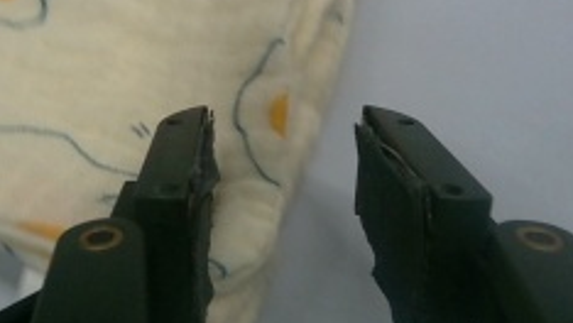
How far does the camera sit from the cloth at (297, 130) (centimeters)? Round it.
11 centimeters.

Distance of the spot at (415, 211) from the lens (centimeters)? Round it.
8 centimeters.

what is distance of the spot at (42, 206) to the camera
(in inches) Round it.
5 inches.

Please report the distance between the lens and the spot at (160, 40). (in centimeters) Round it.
15 centimeters.

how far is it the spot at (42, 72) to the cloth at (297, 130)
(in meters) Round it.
0.08 meters.

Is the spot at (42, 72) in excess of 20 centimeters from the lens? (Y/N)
N.

